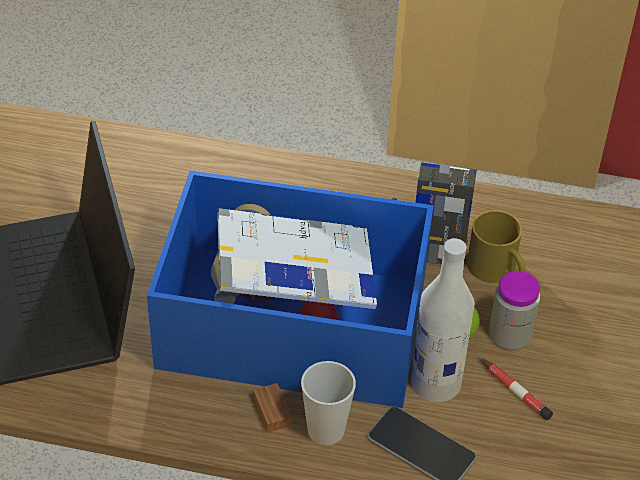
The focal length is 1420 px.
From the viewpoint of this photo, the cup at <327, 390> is 2.0 m away.
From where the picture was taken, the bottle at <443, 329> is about 2.0 m away.
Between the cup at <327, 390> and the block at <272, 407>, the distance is 0.1 m.
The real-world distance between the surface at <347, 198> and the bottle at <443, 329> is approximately 0.3 m.
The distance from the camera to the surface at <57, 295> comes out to 2.2 m.
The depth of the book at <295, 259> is 2.1 m.
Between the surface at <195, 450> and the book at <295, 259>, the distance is 0.3 m.
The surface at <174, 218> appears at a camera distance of 2.1 m.
